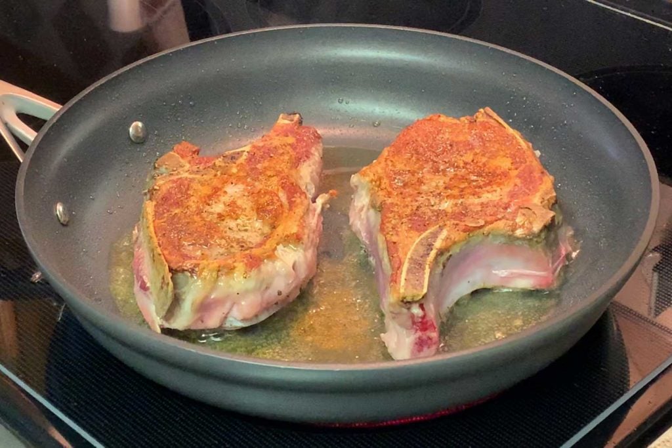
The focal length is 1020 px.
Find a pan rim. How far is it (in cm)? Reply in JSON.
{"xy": [189, 347], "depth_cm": 46.4}
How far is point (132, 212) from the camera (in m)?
0.65
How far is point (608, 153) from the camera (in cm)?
62.4
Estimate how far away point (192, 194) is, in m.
0.59
